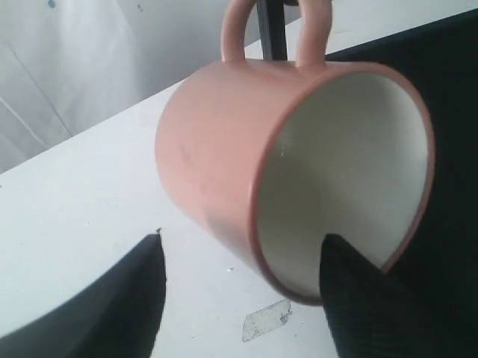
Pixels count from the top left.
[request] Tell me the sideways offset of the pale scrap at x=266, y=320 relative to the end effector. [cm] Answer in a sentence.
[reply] Seen from the wrist camera, the pale scrap at x=266, y=320 is offset from the fingertips by 2.4 centimetres right.
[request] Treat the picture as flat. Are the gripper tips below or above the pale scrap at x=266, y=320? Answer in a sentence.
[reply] The gripper tips appear above the pale scrap at x=266, y=320 in the picture.
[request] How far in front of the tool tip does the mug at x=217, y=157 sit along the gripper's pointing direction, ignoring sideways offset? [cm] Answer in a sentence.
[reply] Ignoring sideways offset, the mug at x=217, y=157 is ahead of the fingertips along the gripper's axis by 0.8 centimetres.
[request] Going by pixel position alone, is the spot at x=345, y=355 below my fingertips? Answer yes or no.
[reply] Yes.
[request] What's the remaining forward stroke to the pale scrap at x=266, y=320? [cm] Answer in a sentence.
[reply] The gripper's remaining advance to be level with the pale scrap at x=266, y=320 is 15.8 centimetres.
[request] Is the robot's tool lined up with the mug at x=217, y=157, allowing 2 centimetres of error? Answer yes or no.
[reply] No.
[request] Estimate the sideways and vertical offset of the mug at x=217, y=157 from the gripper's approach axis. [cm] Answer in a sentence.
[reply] To center the mug at x=217, y=157 on the tool axis, the gripper moves 0.8 centimetres left and 3.3 centimetres up.
